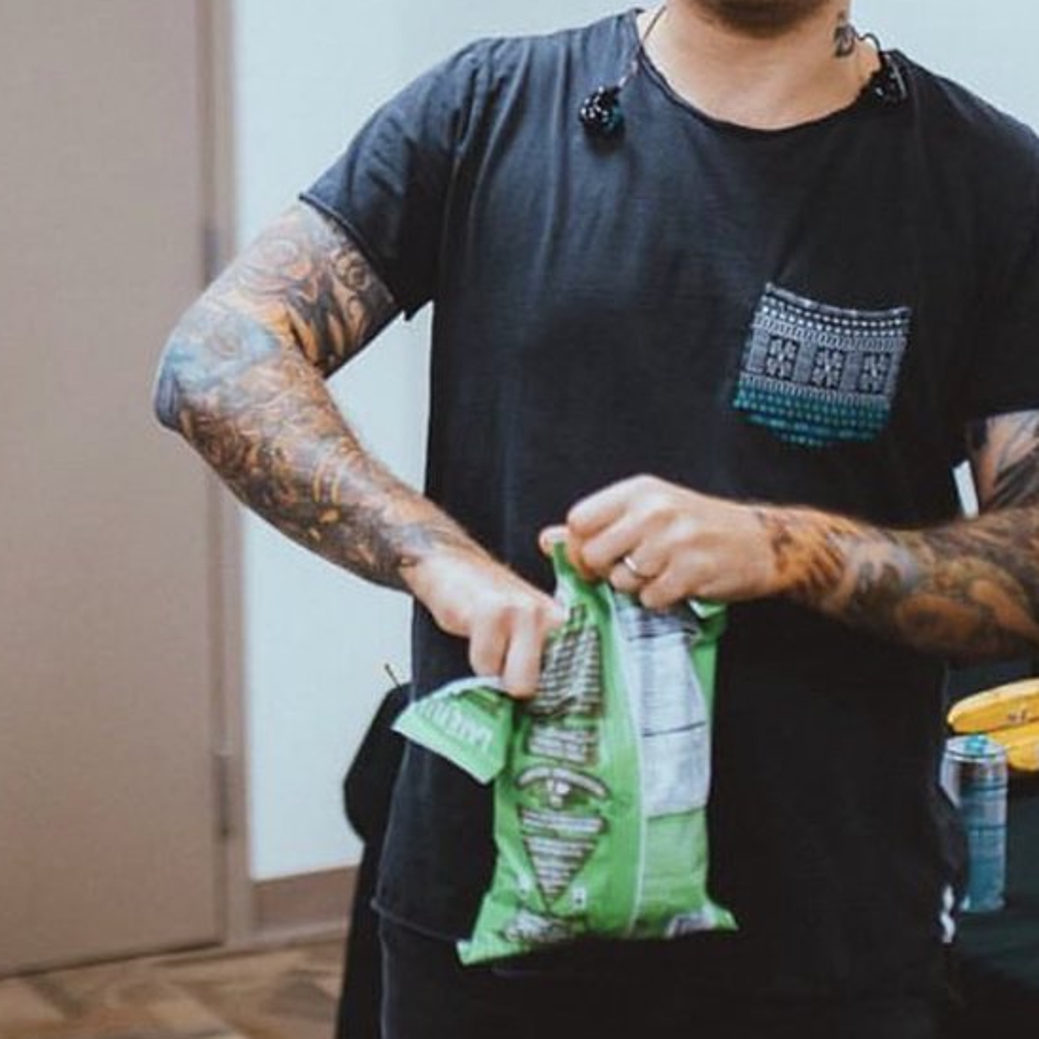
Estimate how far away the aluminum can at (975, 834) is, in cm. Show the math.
Edges: (974, 734), (974, 917)
Real size ≈ 14.0 cm
Size in pixels = 917 - 734 = 183 px
Focal length ≈ 2810 px
Depth = focal length * real size / size in pixels = 2810 * 14.0 / 183 = 215.0 cm
